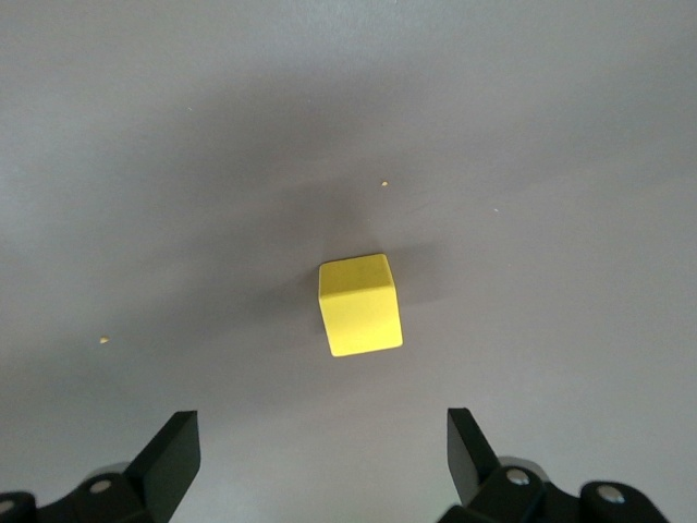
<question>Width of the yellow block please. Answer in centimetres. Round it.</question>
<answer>5 cm</answer>
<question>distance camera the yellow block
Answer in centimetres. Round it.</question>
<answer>27 cm</answer>
